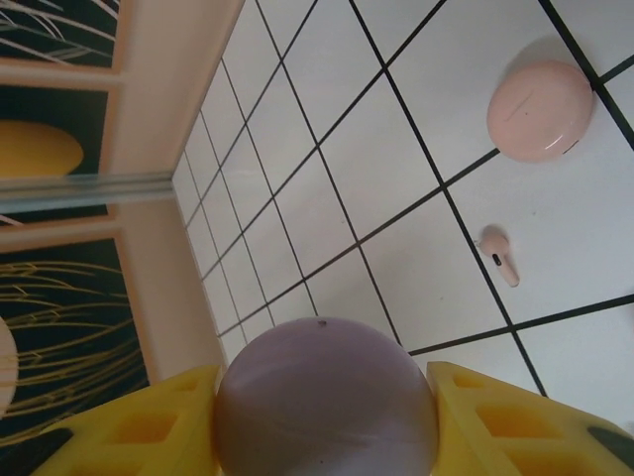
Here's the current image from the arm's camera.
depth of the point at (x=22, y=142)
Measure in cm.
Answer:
55.4
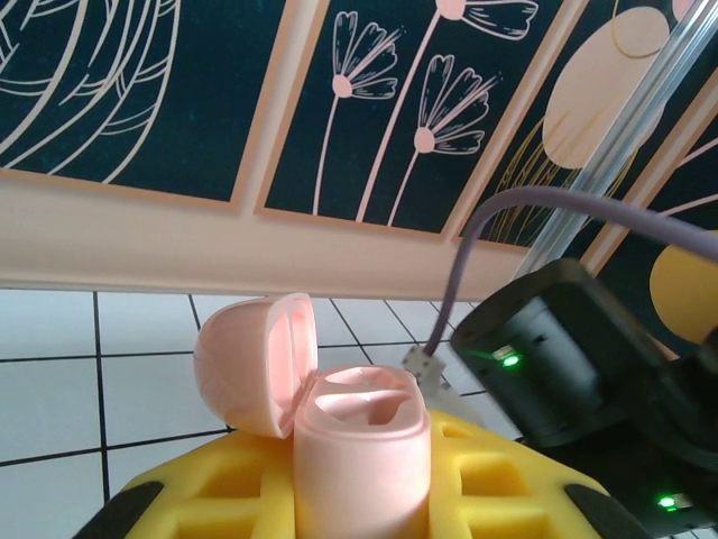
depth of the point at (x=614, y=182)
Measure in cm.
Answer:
78.7
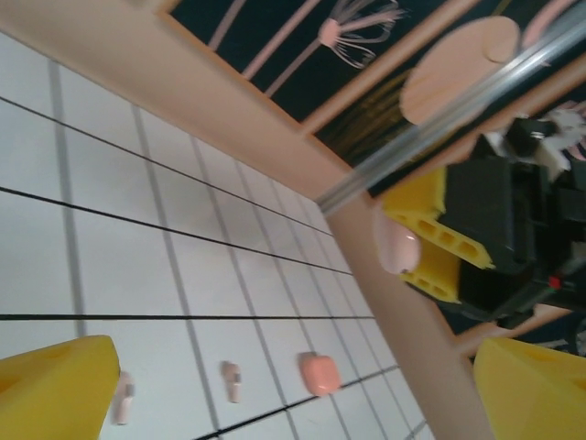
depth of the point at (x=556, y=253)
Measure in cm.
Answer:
18.3
